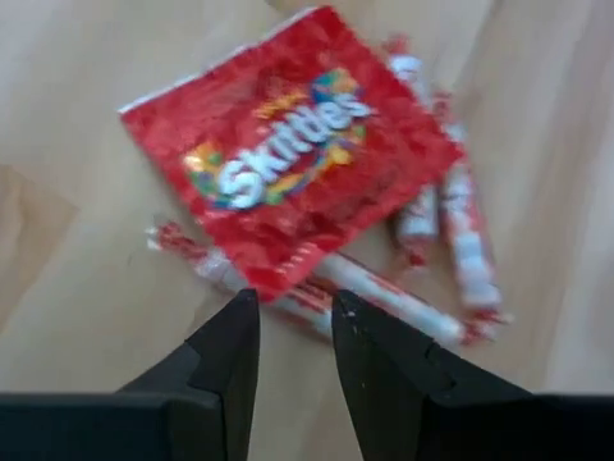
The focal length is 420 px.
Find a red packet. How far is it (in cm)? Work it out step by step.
Pixel: (294, 142)
Edges: (230, 57), (361, 229)
Apparent span = √((361 - 230)² + (229 - 57)²) = 216 px
Physical span ≈ 6.8 cm
Distance = focal length · physical span / apparent span = 420 · 6.8 / 216 = 13.2 cm
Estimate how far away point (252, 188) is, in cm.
11.5
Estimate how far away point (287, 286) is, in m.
0.110
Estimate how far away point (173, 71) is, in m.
0.128
